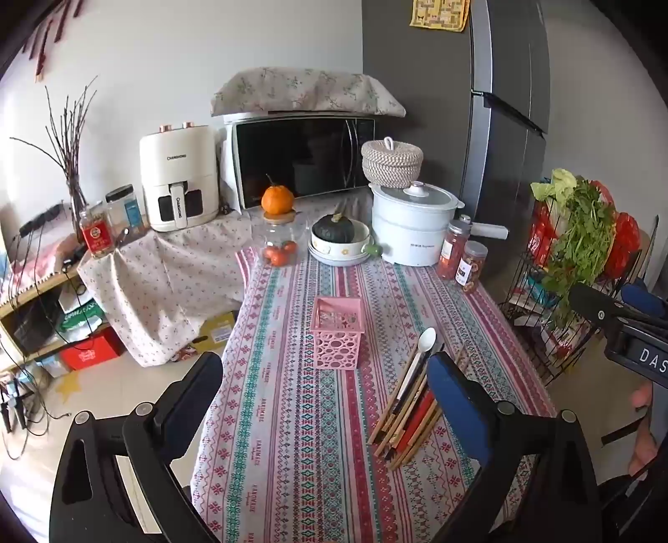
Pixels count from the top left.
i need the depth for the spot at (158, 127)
About 64.3 cm.
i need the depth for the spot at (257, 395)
About 36.8 cm.
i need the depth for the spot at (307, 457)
About 28.8 cm.
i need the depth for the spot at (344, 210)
About 90.4 cm.
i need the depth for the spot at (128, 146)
About 61.1 cm.
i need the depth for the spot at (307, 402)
About 36.4 cm.
